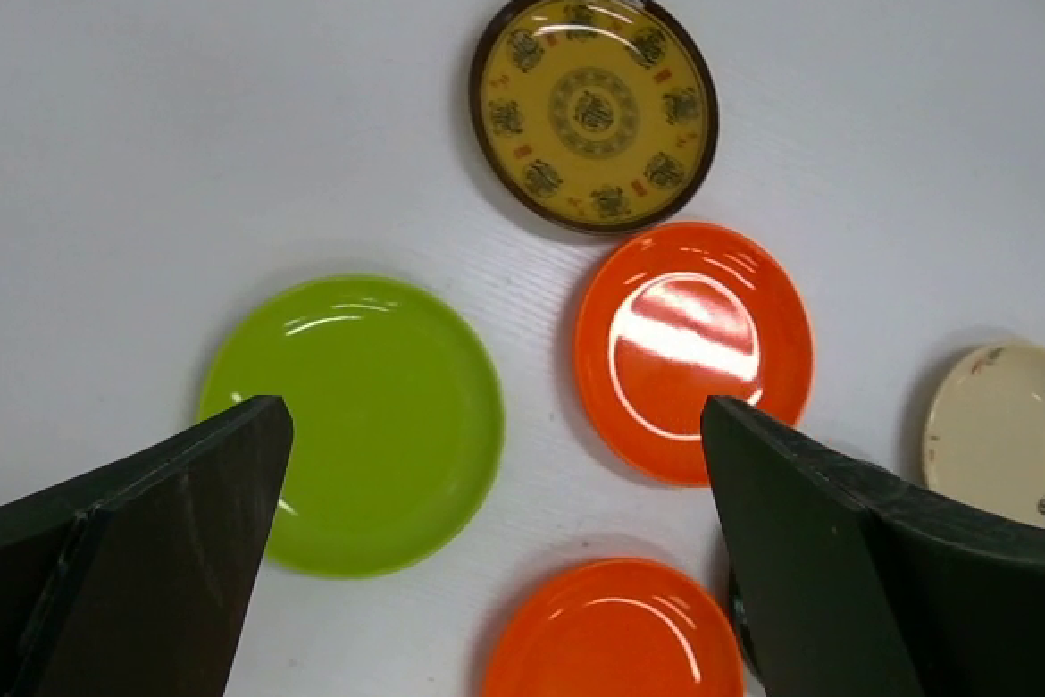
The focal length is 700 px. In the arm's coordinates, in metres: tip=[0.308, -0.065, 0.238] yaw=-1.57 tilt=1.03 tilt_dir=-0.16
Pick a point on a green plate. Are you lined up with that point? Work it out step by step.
Green plate: pixel (381, 372)
Going straight down, the gripper lands at: (398, 412)
Gap right in the picture ~ -0.009 m
Gap up in the picture ~ 0.020 m
Picture right, in the arm's axes = (cos(yaw), sin(yaw)) = (cos(-1.57), sin(-1.57)) = (0.001, -1.000)
Picture up, in the arm's axes = (-sin(yaw), cos(yaw)) = (1.000, 0.001)
Move = gap right * picture right + gap up * picture up = -0.009 * (0.001, -1.000) + 0.020 * (1.000, 0.001) = (0.020, 0.009) m
Target = tip + move = (0.308, -0.065) + (0.020, 0.009) = (0.328, -0.056) m
Length of the move = sqrt(0.020**2 + 0.009**2) = 0.022 m
Lined up (within 0.02 m)? 0.022 >= 0.02, so no
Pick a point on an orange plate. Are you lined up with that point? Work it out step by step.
Orange plate: pixel (690, 315)
Going straight down, the gripper lands at: (398, 412)
Gap right in the picture ~ 0.169 m
Gap up in the picture ~ 0.055 m
Picture right, in the arm's axes = (cos(yaw), sin(yaw)) = (cos(-1.57), sin(-1.57)) = (0.001, -1.000)
Picture up, in the arm's axes = (-sin(yaw), cos(yaw)) = (1.000, 0.001)
Move = gap right * picture right + gap up * picture up = 0.169 * (0.001, -1.000) + 0.055 * (1.000, 0.001) = (0.055, -0.169) m
Target = tip + move = (0.308, -0.065) + (0.055, -0.169) = (0.363, -0.234) m
Length of the move = sqrt(0.055**2 + (-0.169)**2) = 0.178 m
Lined up (within 0.02 m)? 0.178 >= 0.02, so no
